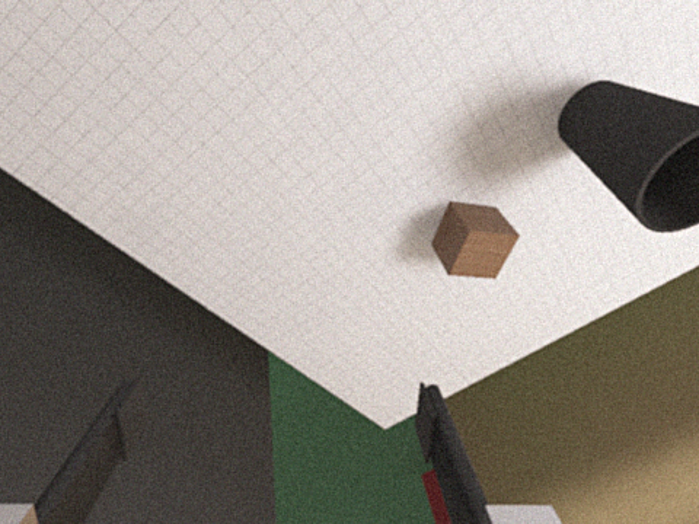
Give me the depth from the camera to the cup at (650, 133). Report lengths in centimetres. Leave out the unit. 24.3
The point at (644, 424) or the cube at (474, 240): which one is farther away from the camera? point at (644, 424)
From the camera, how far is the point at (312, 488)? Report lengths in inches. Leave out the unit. 81.9
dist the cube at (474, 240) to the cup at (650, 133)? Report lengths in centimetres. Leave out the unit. 11.8
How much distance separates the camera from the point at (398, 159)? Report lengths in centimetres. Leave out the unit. 31.4
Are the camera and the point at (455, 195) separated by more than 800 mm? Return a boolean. false
